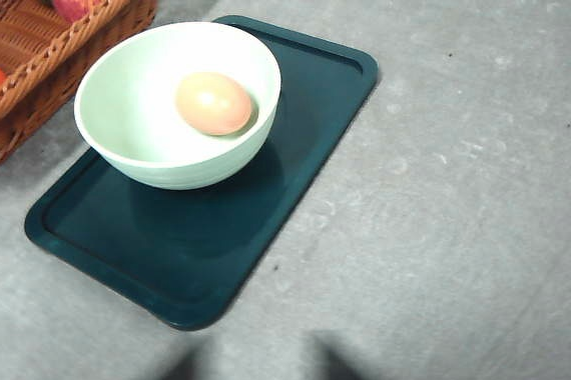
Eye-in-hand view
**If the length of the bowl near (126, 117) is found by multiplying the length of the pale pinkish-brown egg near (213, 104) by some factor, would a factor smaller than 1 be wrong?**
Yes.

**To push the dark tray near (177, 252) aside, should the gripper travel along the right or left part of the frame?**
Left.

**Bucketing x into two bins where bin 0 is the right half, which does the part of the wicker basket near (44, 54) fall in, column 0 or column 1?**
Column 1.

